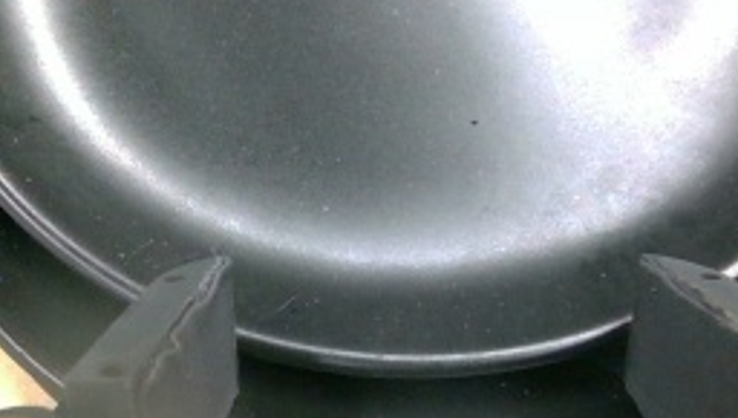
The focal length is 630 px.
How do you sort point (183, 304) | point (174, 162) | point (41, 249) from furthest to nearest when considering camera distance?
point (174, 162) → point (41, 249) → point (183, 304)

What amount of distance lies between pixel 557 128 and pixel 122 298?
0.301 ft

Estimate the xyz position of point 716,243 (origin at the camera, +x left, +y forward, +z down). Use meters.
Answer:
(-0.061, 0.108, 0.006)

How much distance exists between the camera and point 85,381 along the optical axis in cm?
6.2

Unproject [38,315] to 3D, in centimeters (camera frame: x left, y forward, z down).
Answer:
(5.1, 9.7, 1.7)

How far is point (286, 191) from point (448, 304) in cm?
4.4

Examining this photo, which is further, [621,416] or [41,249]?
[41,249]

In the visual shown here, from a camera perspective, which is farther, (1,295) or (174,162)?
(174,162)

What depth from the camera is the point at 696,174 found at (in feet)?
0.41

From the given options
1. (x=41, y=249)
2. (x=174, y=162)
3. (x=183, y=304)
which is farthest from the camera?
(x=174, y=162)

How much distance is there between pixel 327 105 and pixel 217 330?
0.233 ft

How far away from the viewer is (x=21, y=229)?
112 millimetres

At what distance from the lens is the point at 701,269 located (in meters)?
0.09

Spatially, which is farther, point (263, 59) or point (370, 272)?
point (263, 59)

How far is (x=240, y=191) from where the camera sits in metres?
0.13

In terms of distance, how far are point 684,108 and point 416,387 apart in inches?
3.29

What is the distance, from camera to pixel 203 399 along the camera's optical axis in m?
0.08

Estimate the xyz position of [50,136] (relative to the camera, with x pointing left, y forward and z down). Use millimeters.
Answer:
(63, 125, -14)

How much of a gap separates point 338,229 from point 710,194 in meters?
0.07

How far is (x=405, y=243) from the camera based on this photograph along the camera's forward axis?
0.12 metres

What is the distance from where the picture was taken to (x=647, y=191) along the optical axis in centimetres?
12.5

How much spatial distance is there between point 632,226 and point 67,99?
11.8 centimetres

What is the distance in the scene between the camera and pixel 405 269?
117 millimetres
